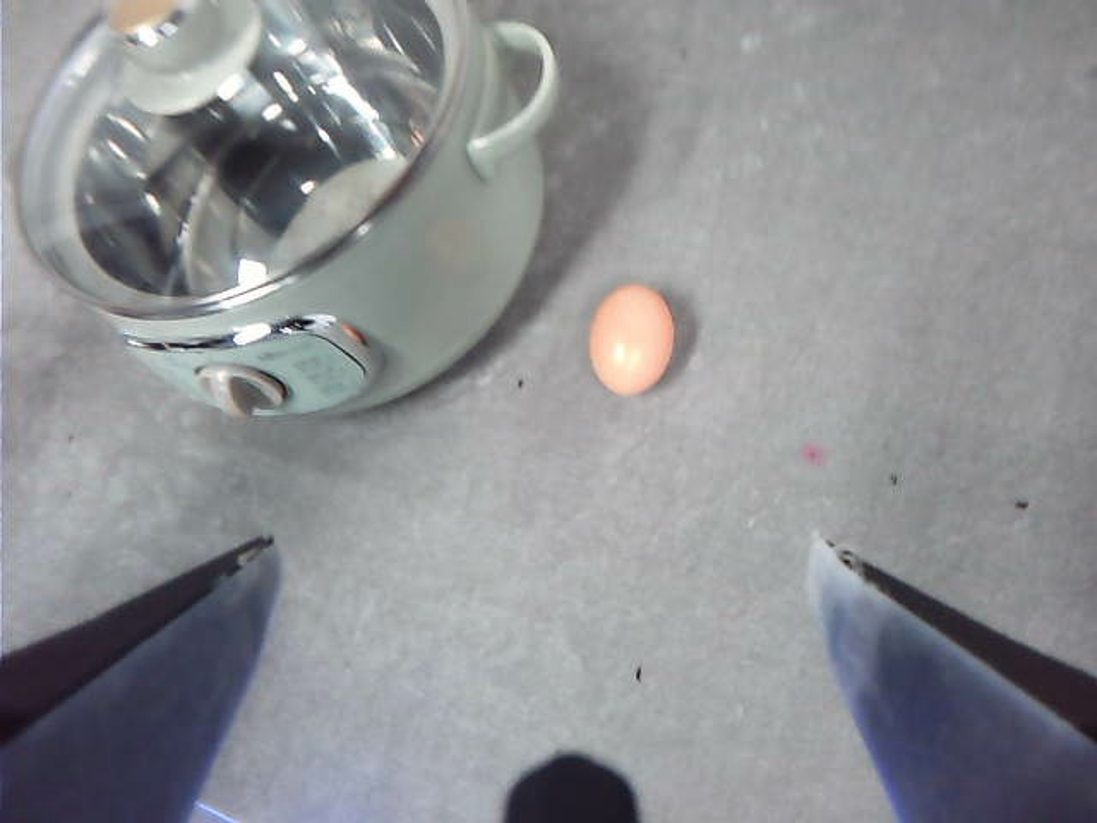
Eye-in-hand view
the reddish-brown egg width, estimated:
4 cm
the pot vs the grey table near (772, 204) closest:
the pot
